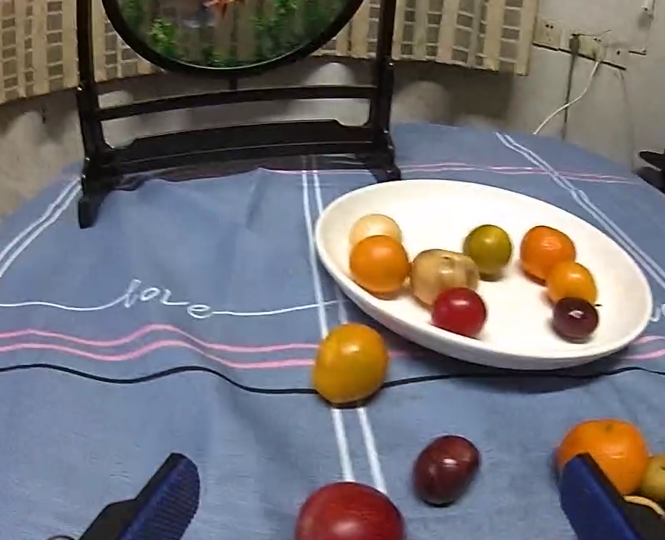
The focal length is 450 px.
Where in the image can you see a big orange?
(604, 453)

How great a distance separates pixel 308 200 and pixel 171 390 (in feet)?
0.911

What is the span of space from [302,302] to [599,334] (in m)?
0.205

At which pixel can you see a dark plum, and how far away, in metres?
[445, 469], 0.170 metres

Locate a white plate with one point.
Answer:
(524, 344)

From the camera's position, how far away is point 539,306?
299 mm

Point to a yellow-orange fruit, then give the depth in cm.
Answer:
[351, 364], 22.0 cm

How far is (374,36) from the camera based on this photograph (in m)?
0.970

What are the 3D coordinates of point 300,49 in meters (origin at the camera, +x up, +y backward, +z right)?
(0.250, -0.463, -0.040)

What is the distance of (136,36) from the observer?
1.357 feet

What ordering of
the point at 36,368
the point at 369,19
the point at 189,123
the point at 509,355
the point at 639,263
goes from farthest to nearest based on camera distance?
the point at 189,123 > the point at 369,19 > the point at 639,263 > the point at 36,368 > the point at 509,355

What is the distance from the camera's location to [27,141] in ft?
3.474

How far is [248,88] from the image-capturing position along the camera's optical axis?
1.572 ft

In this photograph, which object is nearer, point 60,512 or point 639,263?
point 60,512

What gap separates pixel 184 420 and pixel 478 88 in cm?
118.4

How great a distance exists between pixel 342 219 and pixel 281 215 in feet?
0.270

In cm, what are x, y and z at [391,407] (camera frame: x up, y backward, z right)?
(-7.3, -22.8, 3.1)

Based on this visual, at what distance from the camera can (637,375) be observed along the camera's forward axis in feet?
0.766

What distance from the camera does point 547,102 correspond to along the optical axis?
1.142m

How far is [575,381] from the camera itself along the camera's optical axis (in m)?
0.236

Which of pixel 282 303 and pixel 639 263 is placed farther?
pixel 639 263
